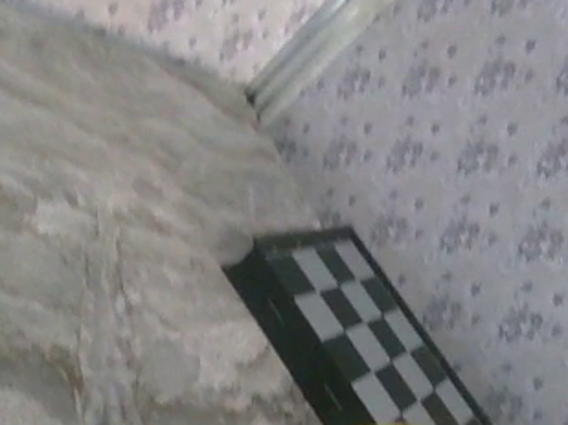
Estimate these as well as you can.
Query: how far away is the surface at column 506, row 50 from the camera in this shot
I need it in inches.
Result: Somewhere near 30.5 inches.
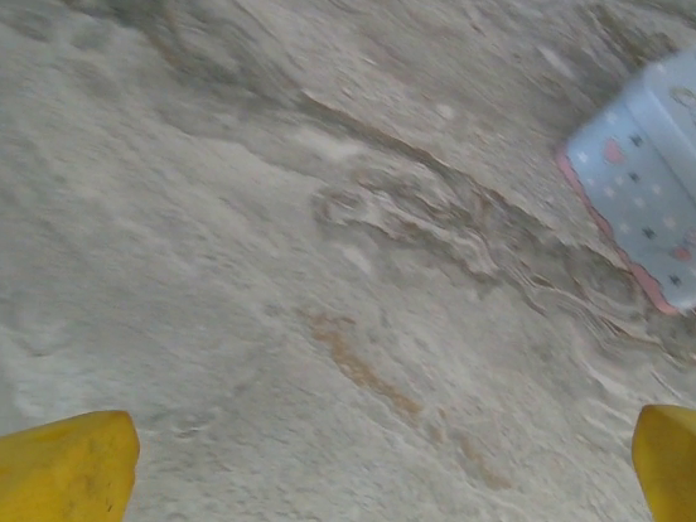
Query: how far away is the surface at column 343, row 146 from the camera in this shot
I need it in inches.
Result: Somewhere near 10.3 inches.
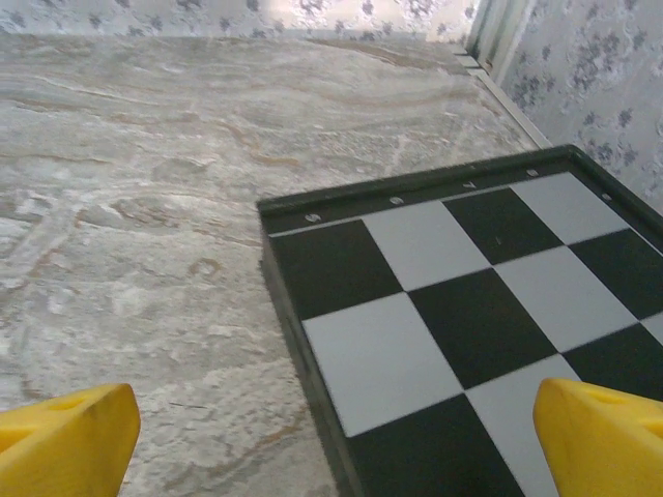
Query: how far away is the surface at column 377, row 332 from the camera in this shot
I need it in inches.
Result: Somewhere near 5.4 inches.
